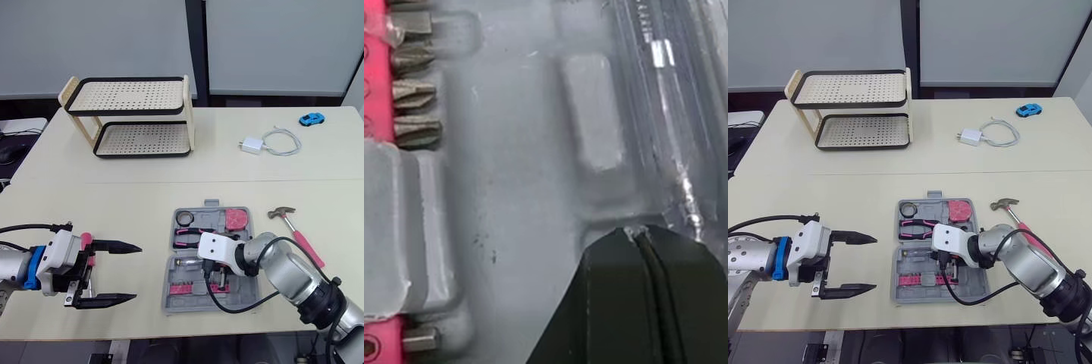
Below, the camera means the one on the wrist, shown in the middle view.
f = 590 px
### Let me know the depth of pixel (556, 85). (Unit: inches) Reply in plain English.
Pixel (556, 85) lies at roughly 4.8 in from the camera.

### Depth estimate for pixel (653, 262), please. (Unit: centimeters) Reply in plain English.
Pixel (653, 262) sits 8.2 cm from the camera.

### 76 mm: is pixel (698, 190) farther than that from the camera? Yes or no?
yes

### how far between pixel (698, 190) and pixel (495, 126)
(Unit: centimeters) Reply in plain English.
The real-world distance between pixel (698, 190) and pixel (495, 126) is approximately 4.3 cm.

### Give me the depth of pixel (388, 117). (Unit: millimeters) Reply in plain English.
The camera is separated from pixel (388, 117) by 110 mm.

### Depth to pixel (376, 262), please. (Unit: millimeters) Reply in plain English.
The camera sees pixel (376, 262) at a depth of 100 mm.

